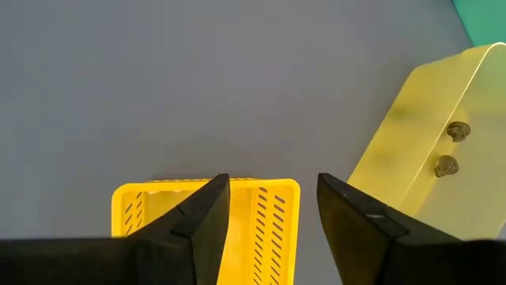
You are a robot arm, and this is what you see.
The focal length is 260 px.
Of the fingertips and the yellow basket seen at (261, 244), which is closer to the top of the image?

the fingertips

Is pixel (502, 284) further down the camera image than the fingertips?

yes

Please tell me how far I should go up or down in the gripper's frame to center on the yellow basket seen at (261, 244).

3.8 inches down

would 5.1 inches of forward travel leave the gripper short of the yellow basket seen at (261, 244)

no

